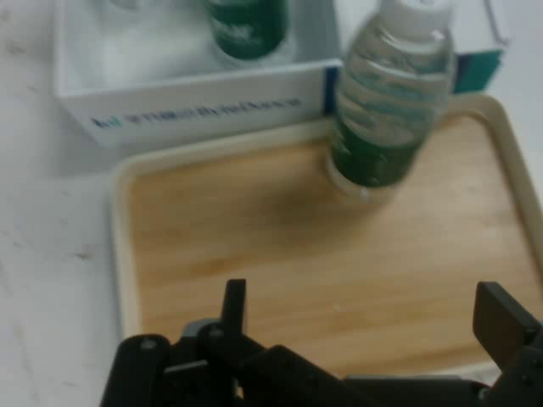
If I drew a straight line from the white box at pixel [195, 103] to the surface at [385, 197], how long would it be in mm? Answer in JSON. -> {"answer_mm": 152}
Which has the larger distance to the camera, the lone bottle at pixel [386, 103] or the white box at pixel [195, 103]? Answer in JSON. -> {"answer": "white box"}
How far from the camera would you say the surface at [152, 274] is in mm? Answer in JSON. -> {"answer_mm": 377}
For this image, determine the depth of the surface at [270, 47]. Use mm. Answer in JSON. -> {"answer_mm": 386}
